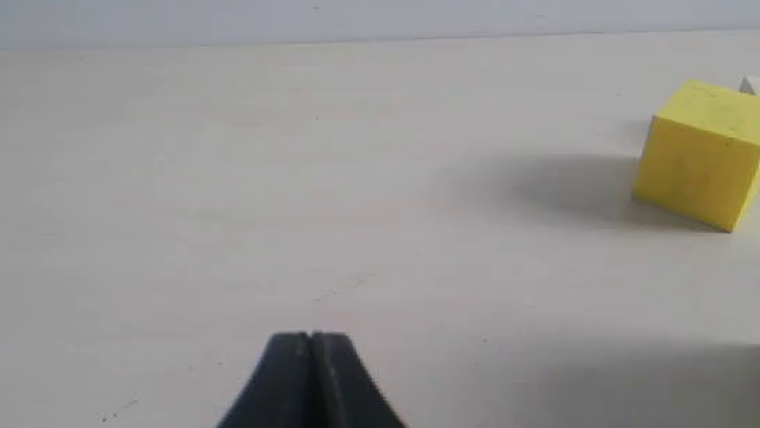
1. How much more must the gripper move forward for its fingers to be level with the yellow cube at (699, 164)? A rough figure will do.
Still 0.28 m.
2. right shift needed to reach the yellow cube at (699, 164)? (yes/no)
yes
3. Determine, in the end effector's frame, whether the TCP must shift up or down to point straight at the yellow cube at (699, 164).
Move down.
